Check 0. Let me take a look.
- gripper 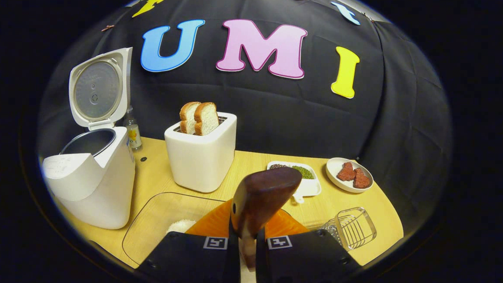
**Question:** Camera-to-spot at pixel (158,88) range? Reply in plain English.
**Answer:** Relative to the camera, the spot at pixel (158,88) sits at a depth of 454 mm.

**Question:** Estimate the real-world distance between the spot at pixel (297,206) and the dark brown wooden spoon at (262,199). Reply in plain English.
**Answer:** The direct distance between the spot at pixel (297,206) and the dark brown wooden spoon at (262,199) works out to 294 mm.

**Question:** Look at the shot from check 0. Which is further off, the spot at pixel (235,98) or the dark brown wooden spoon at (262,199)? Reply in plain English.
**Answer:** Measured from the camera, the farther of the spot at pixel (235,98) and the dark brown wooden spoon at (262,199) is the spot at pixel (235,98).

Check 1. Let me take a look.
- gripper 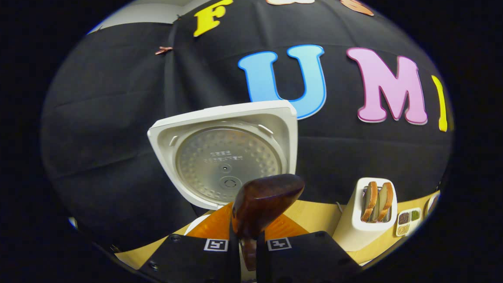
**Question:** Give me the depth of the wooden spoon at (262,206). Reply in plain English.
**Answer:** Relative to the camera, the wooden spoon at (262,206) sits at a depth of 60 mm.

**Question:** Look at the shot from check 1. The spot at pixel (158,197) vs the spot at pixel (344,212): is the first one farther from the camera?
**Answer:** yes

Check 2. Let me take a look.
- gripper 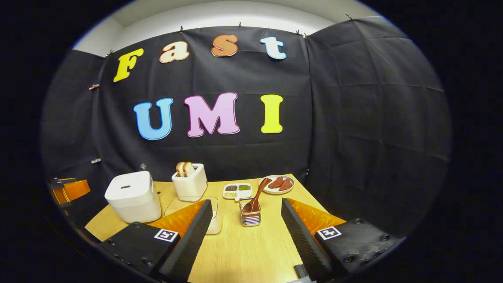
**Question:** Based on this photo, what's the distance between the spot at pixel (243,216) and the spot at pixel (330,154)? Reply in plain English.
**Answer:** The distance of the spot at pixel (243,216) from the spot at pixel (330,154) is about 828 mm.

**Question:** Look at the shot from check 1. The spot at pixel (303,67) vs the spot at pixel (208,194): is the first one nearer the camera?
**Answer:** no

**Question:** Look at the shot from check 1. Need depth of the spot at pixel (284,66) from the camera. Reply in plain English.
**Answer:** The spot at pixel (284,66) has a depth from the camera of 404 mm.

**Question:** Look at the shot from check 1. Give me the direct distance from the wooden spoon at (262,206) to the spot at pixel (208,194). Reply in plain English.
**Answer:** distance from the wooden spoon at (262,206) to the spot at pixel (208,194) is roughly 227 mm

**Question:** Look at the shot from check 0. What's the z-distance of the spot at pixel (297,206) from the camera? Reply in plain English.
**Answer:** From the lens, the spot at pixel (297,206) is about 289 mm away.

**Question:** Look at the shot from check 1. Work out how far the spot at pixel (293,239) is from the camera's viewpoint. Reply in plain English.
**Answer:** Relative to the camera, the spot at pixel (293,239) sits at a depth of 63 mm.

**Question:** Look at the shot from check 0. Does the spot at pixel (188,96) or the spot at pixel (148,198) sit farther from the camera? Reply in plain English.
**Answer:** Of the spot at pixel (188,96) and the spot at pixel (148,198), the more remote from the camera is the spot at pixel (188,96).

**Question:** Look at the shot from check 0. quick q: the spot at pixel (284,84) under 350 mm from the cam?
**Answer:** no

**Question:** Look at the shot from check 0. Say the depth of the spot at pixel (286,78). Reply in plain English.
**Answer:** The spot at pixel (286,78) is at a depth of 495 mm.

